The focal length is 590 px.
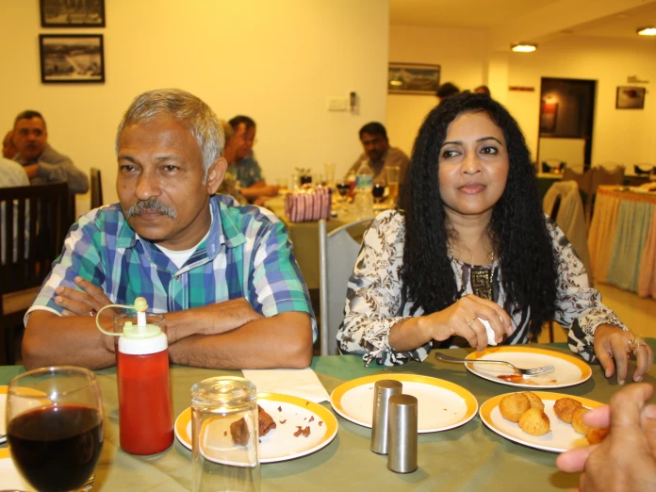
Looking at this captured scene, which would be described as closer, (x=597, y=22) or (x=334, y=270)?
(x=334, y=270)

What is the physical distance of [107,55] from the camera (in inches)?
242

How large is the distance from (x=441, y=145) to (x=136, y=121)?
92 cm

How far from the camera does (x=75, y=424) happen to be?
2.32 ft

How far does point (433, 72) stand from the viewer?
10862 millimetres

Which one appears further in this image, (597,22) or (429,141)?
(597,22)

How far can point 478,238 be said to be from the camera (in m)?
1.95

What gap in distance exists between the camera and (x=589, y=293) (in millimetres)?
1822

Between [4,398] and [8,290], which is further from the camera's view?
[8,290]

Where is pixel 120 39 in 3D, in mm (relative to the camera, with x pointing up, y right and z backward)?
(2159, -2168, -6131)

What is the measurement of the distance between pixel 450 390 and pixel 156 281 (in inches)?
37.8

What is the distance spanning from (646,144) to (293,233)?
11133 mm

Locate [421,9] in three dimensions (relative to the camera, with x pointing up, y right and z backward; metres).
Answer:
(3.72, 1.48, -9.25)

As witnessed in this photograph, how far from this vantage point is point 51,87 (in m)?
6.14

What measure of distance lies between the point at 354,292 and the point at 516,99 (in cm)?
1066

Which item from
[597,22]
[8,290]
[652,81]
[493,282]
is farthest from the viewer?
[652,81]

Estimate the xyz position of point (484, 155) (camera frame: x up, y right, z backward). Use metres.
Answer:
(0.28, 0.49, -1.83)

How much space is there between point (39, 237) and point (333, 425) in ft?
8.94

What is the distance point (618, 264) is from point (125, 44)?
554 centimetres

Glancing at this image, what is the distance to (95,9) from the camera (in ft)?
19.8

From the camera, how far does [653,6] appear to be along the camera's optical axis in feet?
24.1

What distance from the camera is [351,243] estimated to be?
6.68ft

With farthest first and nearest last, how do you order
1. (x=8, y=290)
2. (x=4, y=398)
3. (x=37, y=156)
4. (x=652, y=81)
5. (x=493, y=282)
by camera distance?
(x=652, y=81), (x=37, y=156), (x=8, y=290), (x=493, y=282), (x=4, y=398)
